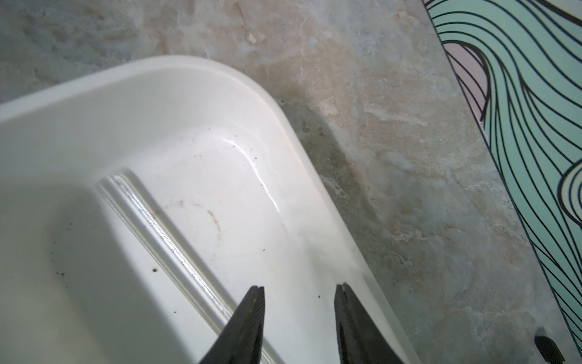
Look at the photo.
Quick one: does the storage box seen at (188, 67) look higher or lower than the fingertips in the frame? higher
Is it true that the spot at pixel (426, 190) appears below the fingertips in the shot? no
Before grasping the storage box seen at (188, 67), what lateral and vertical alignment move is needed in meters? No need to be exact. 0.06 left; 0.09 up
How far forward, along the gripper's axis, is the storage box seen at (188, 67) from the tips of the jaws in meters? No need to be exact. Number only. 0.05
